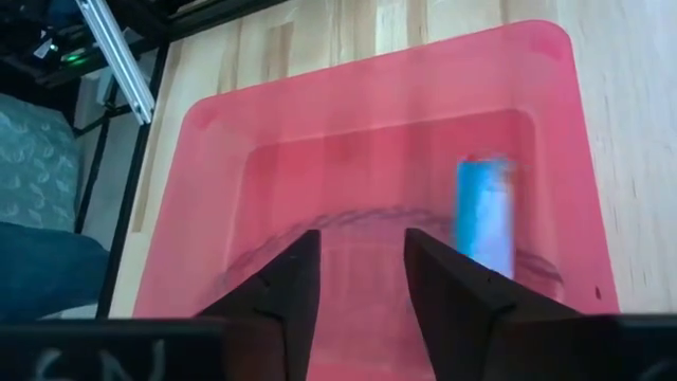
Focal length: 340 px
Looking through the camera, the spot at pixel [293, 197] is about 27.7 cm away.
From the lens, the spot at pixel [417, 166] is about 23.9 cm away.
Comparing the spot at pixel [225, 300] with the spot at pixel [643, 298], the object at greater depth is the spot at pixel [643, 298].
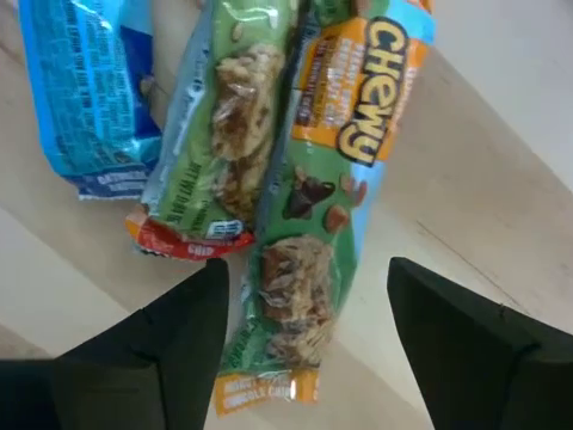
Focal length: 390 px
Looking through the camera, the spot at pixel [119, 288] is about 13.6 cm away.
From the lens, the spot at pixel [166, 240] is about 10.7 cm away.
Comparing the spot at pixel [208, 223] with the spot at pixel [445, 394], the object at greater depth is the spot at pixel [208, 223].
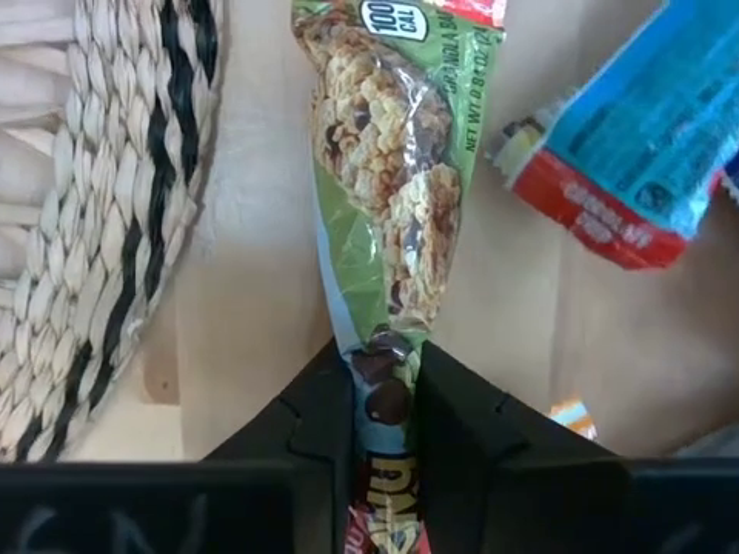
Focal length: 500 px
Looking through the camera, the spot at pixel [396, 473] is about 8.6 cm away.
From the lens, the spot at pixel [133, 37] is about 10.0 cm away.
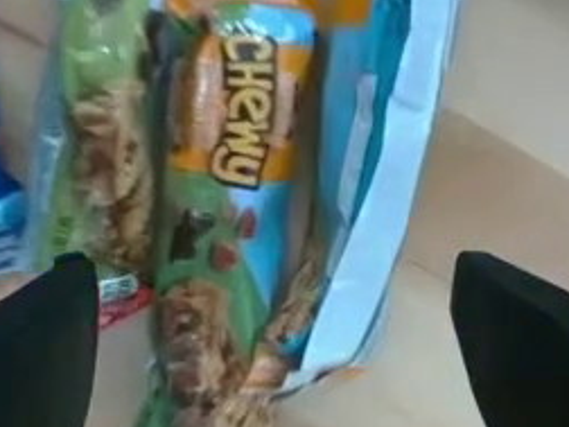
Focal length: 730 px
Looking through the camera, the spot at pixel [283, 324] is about 16.8 cm away.
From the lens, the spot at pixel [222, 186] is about 16.2 cm away.
